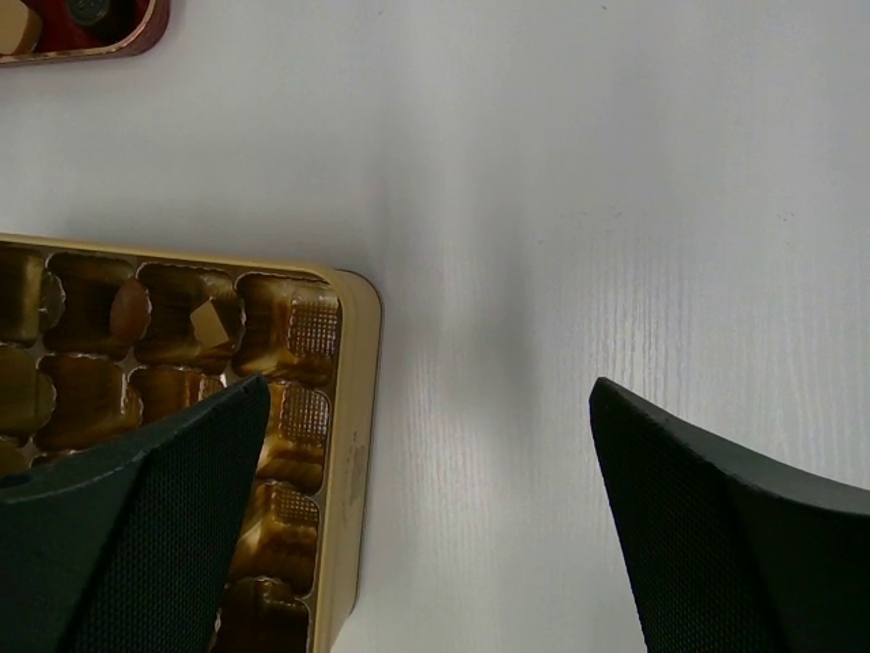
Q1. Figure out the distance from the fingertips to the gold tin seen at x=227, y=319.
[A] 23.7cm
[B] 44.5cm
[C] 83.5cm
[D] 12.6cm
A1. [D] 12.6cm

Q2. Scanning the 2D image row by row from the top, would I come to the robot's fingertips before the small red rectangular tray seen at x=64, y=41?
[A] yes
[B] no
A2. [B] no

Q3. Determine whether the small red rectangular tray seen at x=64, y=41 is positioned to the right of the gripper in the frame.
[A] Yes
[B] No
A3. [B] No

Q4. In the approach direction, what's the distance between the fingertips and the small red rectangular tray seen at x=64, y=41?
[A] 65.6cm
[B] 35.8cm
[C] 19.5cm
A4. [C] 19.5cm

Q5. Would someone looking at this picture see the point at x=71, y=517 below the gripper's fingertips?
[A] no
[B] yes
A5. [B] yes

